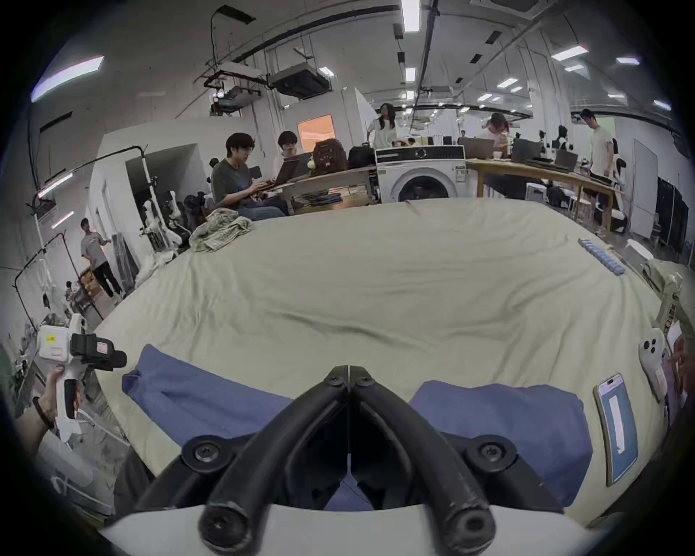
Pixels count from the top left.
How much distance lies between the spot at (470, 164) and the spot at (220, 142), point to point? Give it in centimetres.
about 569.8 cm
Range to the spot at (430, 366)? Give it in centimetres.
about 21.4 cm
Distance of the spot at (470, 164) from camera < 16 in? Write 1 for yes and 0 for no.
0
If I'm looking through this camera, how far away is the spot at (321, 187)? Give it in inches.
about 58.7 in
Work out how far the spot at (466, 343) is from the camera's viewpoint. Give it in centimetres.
about 22.7 cm
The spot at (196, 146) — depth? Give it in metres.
about 3.316 m
